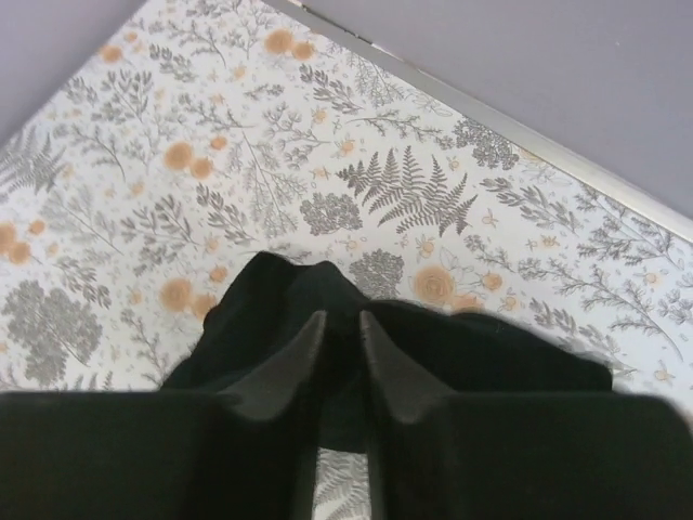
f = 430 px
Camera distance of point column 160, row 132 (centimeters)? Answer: 56
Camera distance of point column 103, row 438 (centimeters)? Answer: 3
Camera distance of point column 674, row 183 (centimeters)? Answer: 40
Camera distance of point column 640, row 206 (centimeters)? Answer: 42
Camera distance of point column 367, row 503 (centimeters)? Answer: 39
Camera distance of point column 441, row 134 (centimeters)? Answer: 48
